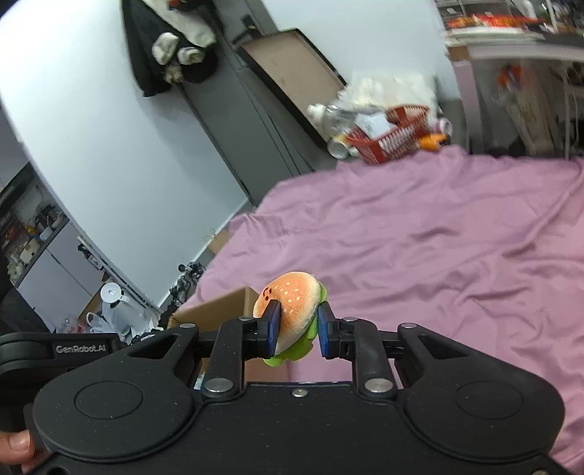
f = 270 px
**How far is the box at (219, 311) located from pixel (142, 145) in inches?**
50

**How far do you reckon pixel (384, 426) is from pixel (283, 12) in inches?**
47

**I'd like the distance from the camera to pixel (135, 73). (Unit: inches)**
39

